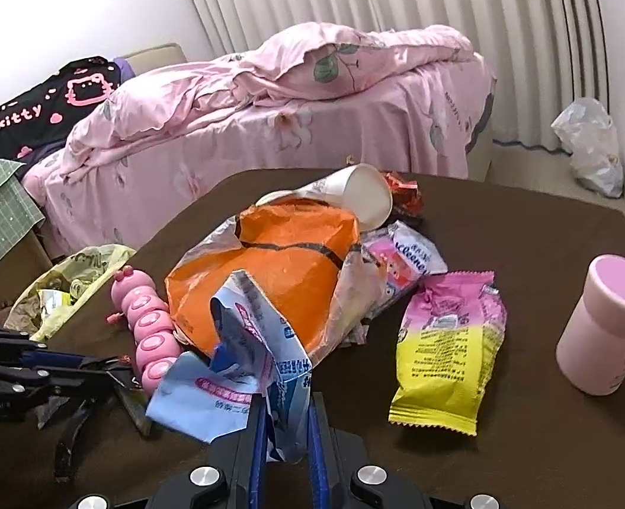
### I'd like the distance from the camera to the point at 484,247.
Looks like 298mm.

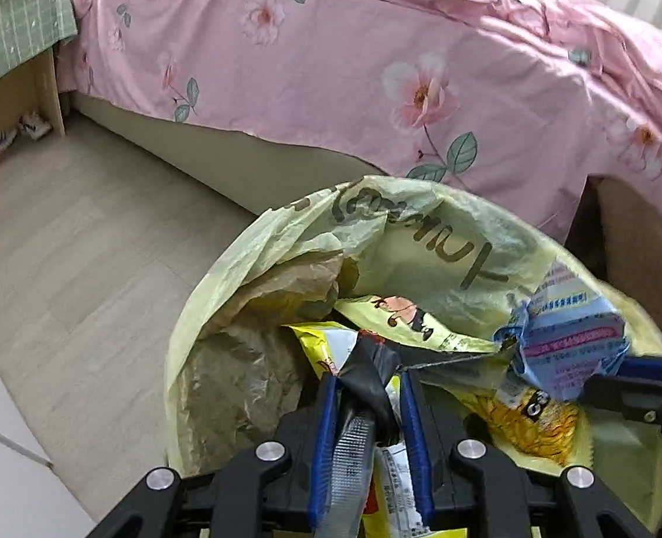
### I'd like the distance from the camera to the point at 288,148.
Looks like 635mm.

